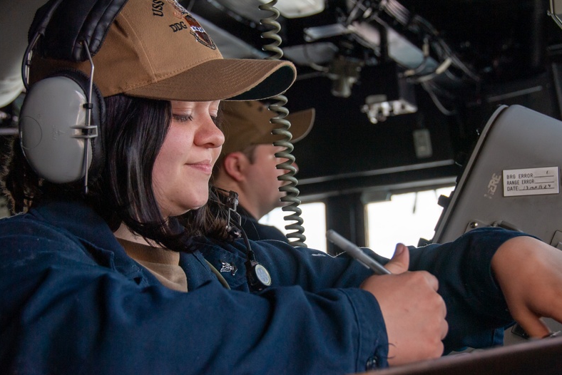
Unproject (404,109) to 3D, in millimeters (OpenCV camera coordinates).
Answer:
(745, -473, 4302)

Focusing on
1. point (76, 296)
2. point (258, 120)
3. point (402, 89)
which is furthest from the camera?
point (402, 89)

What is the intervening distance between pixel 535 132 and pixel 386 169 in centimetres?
360

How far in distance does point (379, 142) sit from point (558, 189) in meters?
3.69

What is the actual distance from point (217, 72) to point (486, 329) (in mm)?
615

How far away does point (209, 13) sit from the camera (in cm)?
346

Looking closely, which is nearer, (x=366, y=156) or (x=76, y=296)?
(x=76, y=296)

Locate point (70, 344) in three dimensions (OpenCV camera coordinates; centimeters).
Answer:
(-22, 16, 73)

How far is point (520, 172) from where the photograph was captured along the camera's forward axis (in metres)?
1.41

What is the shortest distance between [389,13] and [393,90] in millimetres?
509

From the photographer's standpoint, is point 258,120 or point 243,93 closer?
point 243,93

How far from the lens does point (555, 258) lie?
1.01 m

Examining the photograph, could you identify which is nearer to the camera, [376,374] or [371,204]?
[376,374]

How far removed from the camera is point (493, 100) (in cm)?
430

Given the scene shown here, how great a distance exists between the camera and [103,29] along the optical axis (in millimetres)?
1049

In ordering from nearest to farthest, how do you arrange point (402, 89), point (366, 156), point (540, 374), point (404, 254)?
point (540, 374) < point (404, 254) < point (402, 89) < point (366, 156)

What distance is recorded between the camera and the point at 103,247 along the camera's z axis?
3.34 feet

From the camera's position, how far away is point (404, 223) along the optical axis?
497 centimetres

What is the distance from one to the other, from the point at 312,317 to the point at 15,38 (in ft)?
5.90

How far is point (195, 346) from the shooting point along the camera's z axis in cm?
72

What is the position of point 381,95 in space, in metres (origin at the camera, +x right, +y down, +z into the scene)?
(0.58, -0.52, 4.07)

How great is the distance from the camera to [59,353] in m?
0.73

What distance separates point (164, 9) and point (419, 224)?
4.02 metres
